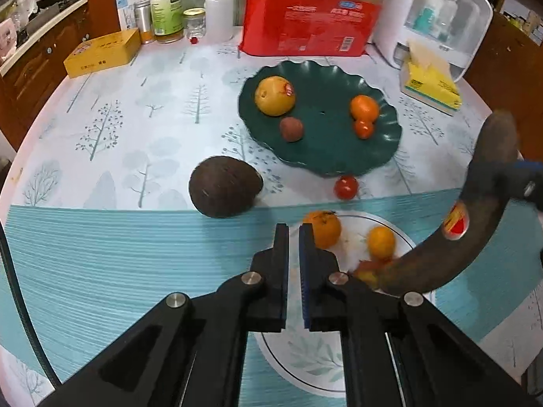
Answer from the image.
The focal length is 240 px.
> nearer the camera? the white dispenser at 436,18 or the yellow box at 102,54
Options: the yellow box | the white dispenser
the yellow box
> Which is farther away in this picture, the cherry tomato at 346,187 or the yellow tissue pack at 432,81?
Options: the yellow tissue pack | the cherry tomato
the yellow tissue pack
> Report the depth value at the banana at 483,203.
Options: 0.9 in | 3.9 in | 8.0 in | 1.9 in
3.9 in
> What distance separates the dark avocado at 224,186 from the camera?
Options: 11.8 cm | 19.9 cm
19.9 cm
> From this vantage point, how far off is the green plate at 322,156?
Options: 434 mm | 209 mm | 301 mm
301 mm
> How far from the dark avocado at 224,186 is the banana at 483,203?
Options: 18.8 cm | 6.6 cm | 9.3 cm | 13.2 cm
18.8 cm
